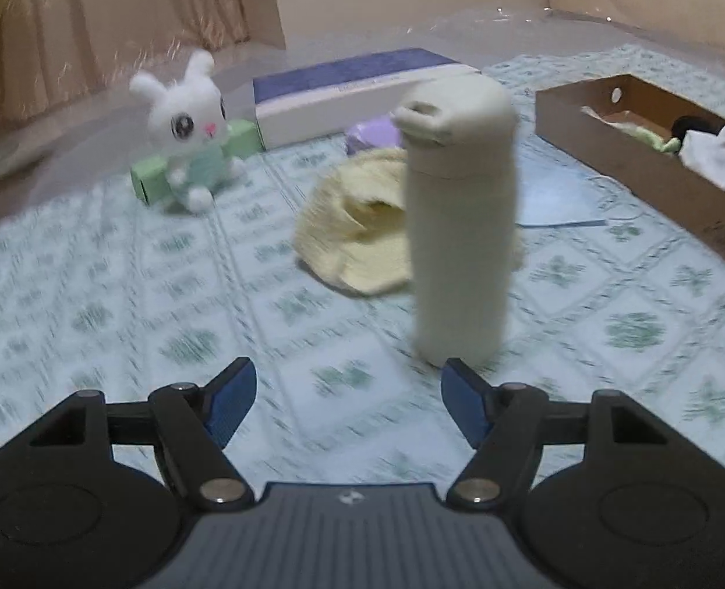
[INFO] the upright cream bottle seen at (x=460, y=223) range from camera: 0.21 meters
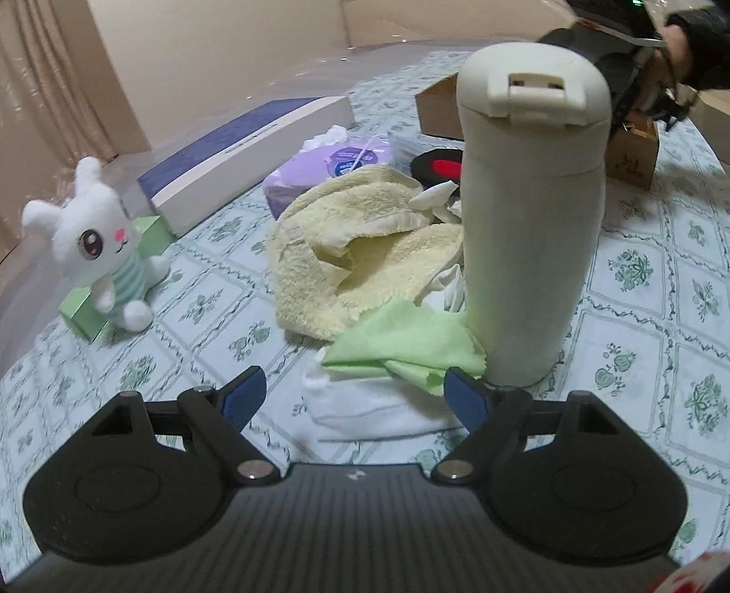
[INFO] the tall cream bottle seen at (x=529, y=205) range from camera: 0.11 meters
